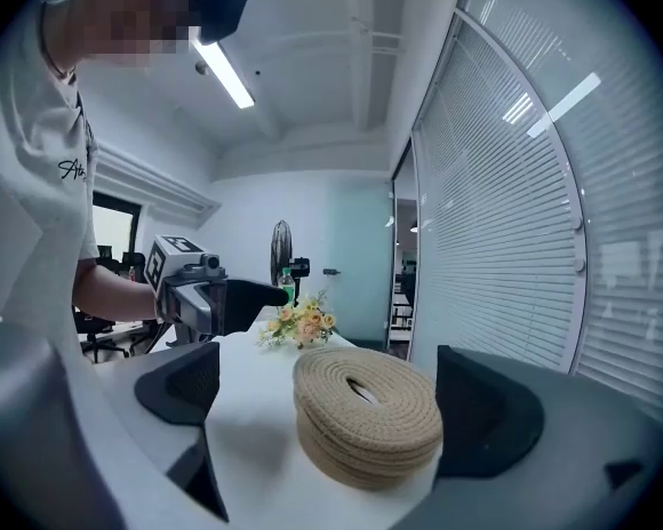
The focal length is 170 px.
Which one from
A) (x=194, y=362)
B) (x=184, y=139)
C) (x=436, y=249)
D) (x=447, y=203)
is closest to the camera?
(x=194, y=362)

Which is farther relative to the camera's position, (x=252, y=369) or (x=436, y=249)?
(x=436, y=249)

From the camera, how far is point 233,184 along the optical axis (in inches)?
95.09

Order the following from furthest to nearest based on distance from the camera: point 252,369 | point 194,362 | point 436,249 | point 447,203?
point 436,249 > point 447,203 > point 252,369 > point 194,362

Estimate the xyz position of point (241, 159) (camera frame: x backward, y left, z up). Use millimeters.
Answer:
(-2443, 1506, 1795)

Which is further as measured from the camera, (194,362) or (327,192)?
(327,192)

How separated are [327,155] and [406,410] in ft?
9.09

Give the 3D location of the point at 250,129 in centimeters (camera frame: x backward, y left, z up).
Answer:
(-224.4, 131.0, 223.8)

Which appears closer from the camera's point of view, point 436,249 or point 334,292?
point 436,249

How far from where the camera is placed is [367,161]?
222.0 centimetres

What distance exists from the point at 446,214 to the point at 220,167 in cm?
340.3

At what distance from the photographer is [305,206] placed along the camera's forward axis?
2.25m

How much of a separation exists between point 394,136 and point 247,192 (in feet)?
7.23

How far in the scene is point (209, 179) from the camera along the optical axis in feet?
8.01

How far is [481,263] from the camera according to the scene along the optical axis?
590mm

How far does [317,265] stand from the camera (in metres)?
2.20

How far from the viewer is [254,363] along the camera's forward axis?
0.37 meters

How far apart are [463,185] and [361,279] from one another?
1.58 m

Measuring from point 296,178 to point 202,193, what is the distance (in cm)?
143.2

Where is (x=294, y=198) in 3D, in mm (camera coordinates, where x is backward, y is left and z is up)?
(-2274, 512, 930)

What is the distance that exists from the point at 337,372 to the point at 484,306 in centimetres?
68.5

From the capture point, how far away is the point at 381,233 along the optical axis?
83.91 inches

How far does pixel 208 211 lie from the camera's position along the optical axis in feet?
8.02
